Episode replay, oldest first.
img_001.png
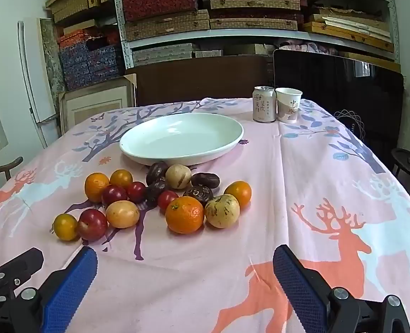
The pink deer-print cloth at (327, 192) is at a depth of 29.3 centimetres.
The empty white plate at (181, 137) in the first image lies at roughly 49.5 centimetres from the camera.
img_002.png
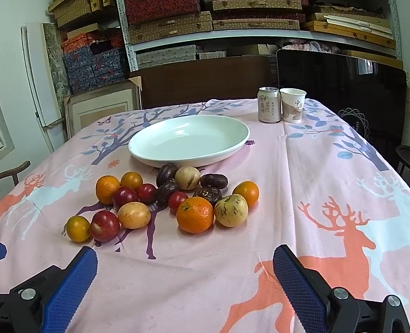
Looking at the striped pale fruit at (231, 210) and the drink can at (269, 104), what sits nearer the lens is the striped pale fruit.
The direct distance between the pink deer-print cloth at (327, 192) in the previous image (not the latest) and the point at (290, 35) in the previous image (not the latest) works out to 123.1 centimetres.
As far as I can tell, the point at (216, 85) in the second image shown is 129.2 centimetres from the camera.
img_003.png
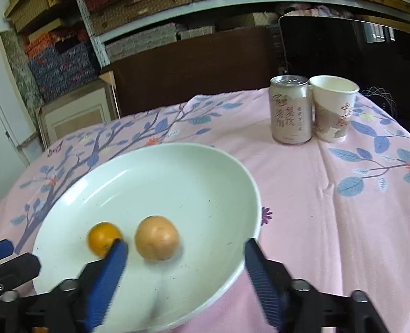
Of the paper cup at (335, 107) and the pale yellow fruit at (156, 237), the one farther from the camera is the paper cup.
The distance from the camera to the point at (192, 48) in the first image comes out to 125.9 centimetres.
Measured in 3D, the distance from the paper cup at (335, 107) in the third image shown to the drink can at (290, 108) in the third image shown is 6.3 centimetres.
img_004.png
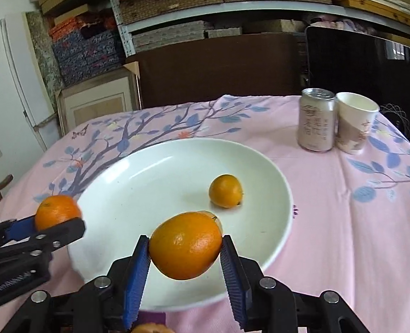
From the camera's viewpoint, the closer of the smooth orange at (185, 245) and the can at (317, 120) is the smooth orange.
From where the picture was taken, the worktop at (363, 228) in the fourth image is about 19.0 centimetres away.
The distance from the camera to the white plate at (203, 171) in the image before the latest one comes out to 26.8 centimetres.
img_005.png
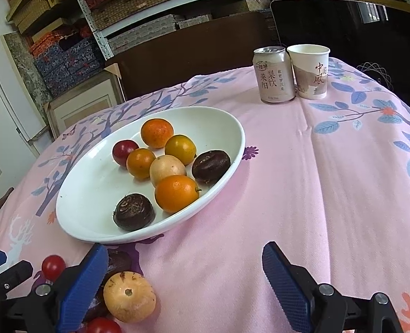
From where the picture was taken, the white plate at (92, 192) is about 28.0 centimetres away.
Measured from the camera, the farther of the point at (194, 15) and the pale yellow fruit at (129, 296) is the point at (194, 15).
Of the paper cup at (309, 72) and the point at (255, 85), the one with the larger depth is the point at (255, 85).
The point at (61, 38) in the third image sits 106.1 centimetres from the camera.
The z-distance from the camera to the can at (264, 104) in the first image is 54.1 centimetres.
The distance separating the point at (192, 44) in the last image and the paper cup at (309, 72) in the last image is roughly 87.3 centimetres.
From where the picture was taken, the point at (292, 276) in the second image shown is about 8.6 centimetres away.
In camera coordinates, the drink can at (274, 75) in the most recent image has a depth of 31.7 centimetres.
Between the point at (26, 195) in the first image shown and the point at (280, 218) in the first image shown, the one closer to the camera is the point at (280, 218) in the first image shown.
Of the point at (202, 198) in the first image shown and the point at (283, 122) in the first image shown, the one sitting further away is the point at (283, 122) in the first image shown.
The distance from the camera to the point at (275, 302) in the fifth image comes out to 12.5 centimetres.
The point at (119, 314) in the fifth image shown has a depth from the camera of 12.1 centimetres.
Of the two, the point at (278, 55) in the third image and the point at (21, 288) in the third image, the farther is the point at (278, 55) in the third image.
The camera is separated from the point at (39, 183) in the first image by 36.7 centimetres.
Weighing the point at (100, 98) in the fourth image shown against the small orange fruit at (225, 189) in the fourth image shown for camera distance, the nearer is the small orange fruit at (225, 189) in the fourth image shown.
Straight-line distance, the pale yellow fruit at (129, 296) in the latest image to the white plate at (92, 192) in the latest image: 19.2 centimetres.
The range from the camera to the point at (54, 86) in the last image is 124.5 centimetres.
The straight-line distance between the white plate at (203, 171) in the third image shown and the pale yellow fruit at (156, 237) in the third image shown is 12.0 centimetres.
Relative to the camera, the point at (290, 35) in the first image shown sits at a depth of 110.8 centimetres.
